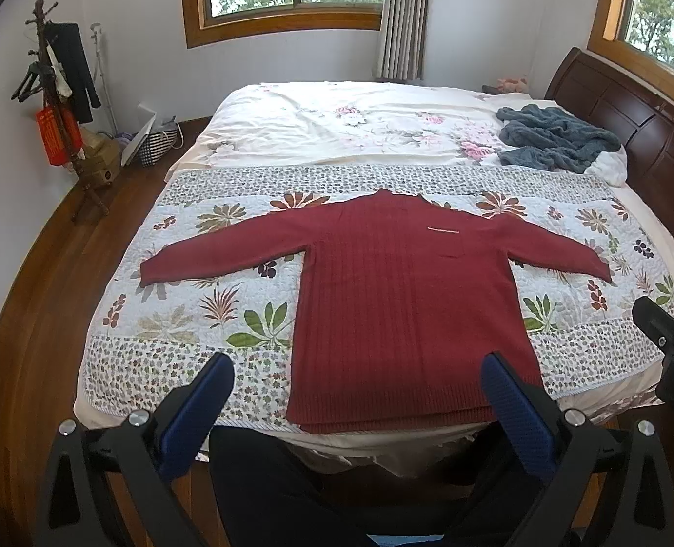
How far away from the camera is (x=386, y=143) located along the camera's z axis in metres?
1.050

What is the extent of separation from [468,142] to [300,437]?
3.829 ft

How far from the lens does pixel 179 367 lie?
1.591ft

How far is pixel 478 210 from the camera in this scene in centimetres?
78.6

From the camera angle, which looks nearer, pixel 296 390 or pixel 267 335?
pixel 296 390

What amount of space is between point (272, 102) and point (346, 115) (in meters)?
0.394

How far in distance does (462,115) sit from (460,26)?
103.3cm

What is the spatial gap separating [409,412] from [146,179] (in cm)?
232.3

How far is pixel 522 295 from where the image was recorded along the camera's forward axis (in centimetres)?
58.9

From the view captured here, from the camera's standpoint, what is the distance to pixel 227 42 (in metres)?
1.603

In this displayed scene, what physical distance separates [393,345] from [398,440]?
6.78 inches

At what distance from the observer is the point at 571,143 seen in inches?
36.93

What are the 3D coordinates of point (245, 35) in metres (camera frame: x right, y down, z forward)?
(-0.691, -1.698, 1.579)

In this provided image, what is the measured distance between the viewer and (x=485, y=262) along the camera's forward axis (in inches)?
25.36

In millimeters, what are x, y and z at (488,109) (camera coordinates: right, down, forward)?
(780, -869, 1260)

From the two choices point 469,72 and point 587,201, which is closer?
point 587,201

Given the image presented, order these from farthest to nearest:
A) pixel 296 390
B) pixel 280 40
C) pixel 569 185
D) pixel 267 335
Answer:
pixel 280 40 > pixel 569 185 > pixel 267 335 > pixel 296 390

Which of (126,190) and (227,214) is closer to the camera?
(227,214)

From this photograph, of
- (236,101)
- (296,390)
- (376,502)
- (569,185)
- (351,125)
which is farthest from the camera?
(236,101)

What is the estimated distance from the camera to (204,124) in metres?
2.123

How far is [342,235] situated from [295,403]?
0.398m

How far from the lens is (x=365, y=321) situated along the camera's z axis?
1.836ft

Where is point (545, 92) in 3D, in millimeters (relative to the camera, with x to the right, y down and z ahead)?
(1478, -1334, 1493)
